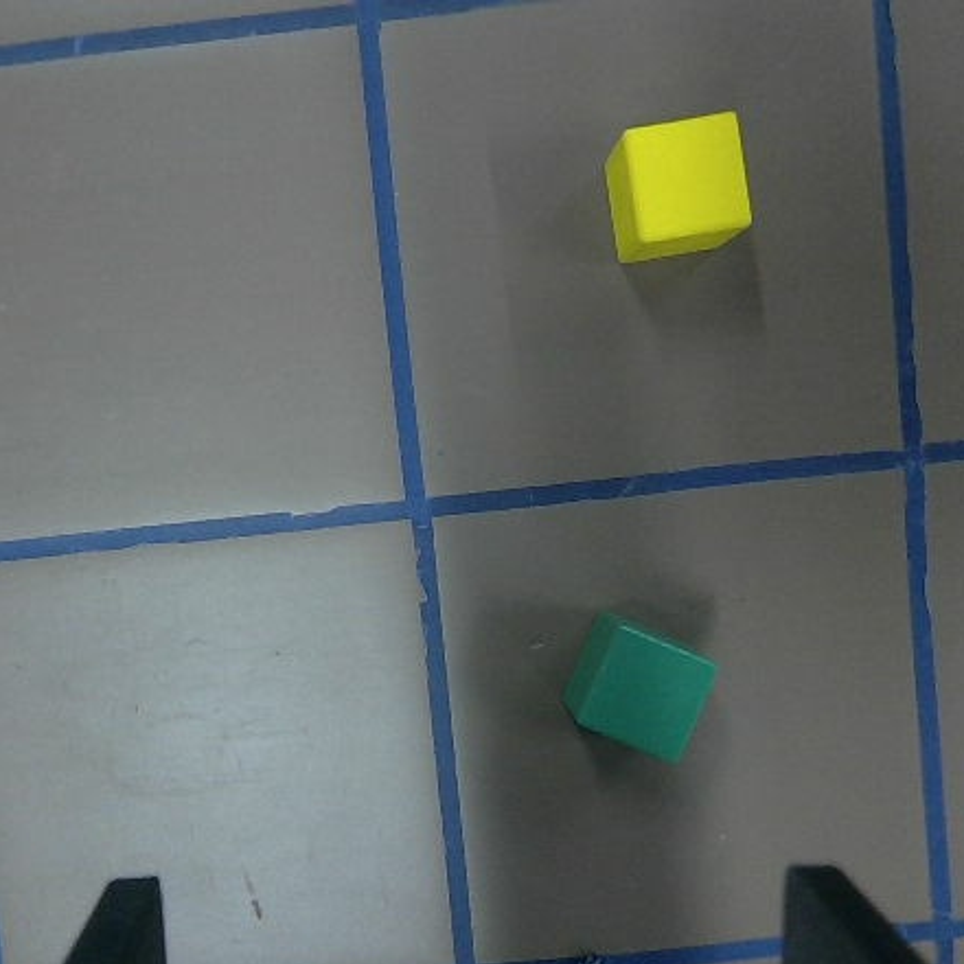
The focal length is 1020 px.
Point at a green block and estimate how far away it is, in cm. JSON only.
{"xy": [643, 686], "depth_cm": 46.0}
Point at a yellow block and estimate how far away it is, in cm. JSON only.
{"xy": [682, 185], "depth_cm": 44.5}
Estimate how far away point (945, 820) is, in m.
0.512
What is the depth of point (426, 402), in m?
0.504
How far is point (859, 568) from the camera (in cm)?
50.4
